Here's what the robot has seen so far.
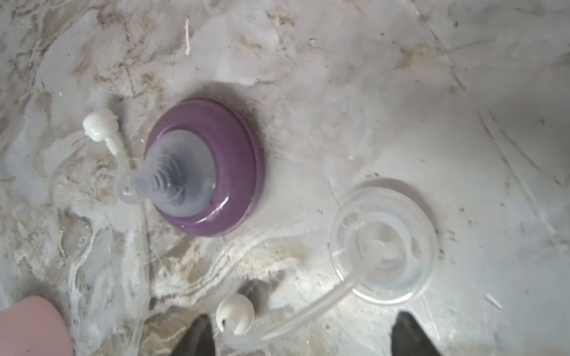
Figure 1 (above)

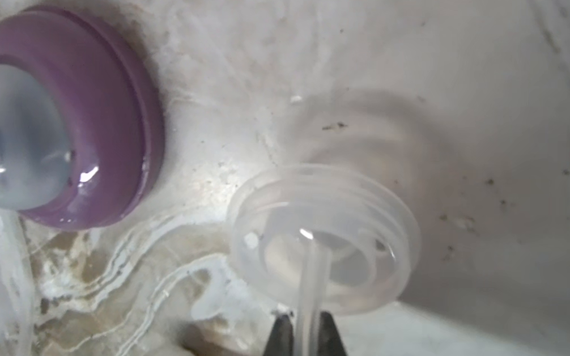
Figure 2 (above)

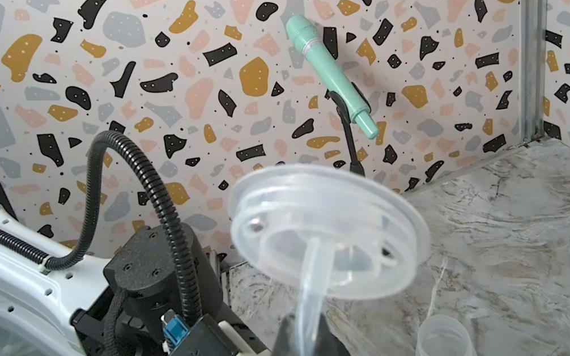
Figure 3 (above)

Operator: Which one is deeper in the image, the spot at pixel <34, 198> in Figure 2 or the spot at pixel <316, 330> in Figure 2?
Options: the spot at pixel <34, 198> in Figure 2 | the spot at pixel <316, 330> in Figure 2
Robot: the spot at pixel <34, 198> in Figure 2
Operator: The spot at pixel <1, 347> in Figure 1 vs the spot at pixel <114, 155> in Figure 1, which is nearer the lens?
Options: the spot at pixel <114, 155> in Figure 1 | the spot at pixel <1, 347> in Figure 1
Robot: the spot at pixel <114, 155> in Figure 1
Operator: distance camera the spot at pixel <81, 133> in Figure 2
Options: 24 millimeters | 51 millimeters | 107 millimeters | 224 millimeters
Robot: 107 millimeters
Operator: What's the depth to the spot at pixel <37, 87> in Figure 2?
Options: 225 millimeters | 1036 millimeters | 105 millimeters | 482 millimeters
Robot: 105 millimeters
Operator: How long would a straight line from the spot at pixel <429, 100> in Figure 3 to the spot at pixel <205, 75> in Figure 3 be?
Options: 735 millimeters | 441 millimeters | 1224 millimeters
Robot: 441 millimeters
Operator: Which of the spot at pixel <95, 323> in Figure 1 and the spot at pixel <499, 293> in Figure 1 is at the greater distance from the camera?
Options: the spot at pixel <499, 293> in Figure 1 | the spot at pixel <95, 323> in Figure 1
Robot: the spot at pixel <95, 323> in Figure 1
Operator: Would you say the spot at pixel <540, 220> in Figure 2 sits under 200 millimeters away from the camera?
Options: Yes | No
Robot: Yes
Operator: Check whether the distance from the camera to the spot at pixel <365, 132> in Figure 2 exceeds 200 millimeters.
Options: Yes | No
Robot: No
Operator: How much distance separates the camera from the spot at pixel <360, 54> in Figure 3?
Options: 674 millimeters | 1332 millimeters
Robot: 674 millimeters
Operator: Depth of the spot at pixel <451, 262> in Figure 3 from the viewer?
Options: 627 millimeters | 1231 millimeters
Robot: 627 millimeters
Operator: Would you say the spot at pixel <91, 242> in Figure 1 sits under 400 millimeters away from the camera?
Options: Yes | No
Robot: Yes
